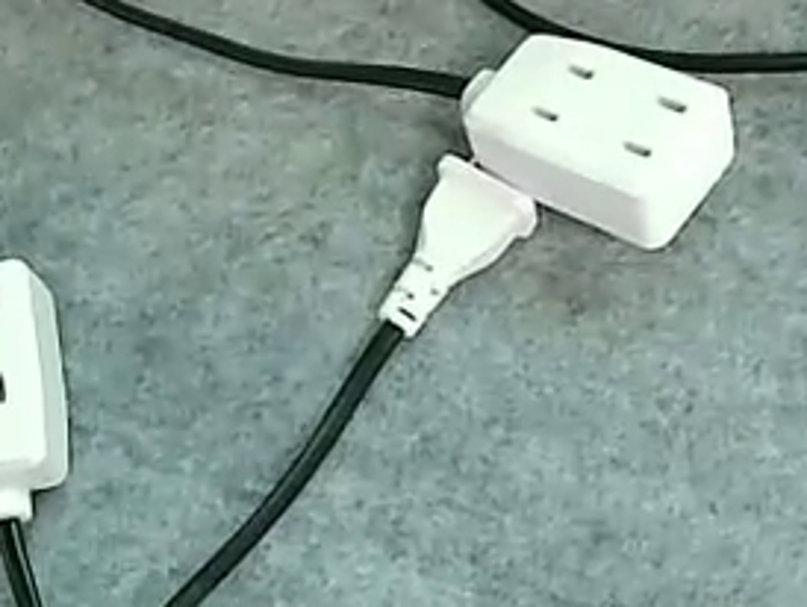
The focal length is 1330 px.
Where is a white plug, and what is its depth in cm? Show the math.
Position in the image: (622, 142)
Endpoints: (467, 93), (718, 179)
Size in the image = √((718 − 467)² + (179 − 93)²) = 265 px
Real size ≈ 5.2 cm
Depth = focal length × real size ÷ size in the image = 1330 × 5.2 ÷ 265 = 26.1 cm
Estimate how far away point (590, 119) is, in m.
0.260
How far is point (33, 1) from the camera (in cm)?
32.4
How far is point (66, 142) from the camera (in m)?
0.305
